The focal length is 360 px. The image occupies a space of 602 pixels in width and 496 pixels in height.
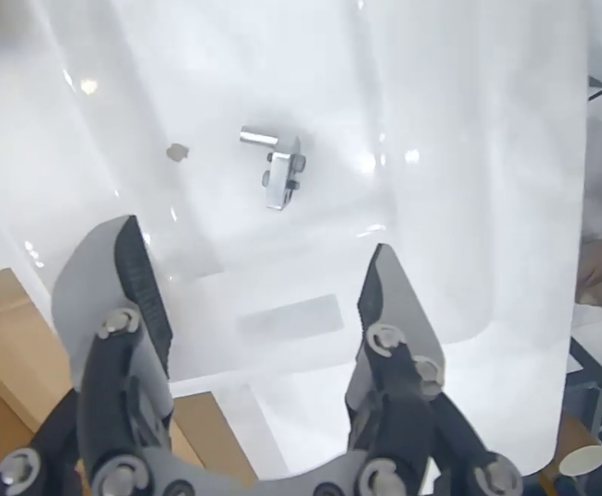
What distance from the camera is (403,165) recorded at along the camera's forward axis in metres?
0.231

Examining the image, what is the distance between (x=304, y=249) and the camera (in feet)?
0.819

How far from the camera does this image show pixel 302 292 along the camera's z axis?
0.262m

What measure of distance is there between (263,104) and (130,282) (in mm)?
142

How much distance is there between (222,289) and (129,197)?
9.1cm

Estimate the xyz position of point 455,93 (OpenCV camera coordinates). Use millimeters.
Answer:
(86, -86, 215)

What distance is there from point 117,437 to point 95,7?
20.8 cm

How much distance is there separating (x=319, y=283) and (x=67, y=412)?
19.7 cm

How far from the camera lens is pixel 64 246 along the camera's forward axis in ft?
0.543

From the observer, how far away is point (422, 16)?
19.4 cm

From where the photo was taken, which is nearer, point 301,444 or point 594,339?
point 301,444

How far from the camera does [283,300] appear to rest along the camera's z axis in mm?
263

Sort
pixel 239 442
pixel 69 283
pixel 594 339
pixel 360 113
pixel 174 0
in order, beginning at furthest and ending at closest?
1. pixel 594 339
2. pixel 239 442
3. pixel 360 113
4. pixel 174 0
5. pixel 69 283

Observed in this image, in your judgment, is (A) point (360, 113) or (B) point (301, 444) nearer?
(A) point (360, 113)

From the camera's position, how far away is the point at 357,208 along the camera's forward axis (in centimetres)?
24.1

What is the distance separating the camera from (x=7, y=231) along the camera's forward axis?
13.1 centimetres

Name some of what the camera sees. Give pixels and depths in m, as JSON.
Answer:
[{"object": "small metal bracket", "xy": [278, 170], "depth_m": 0.207}]

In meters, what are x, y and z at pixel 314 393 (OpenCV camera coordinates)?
(0.012, 0.128, 0.317)
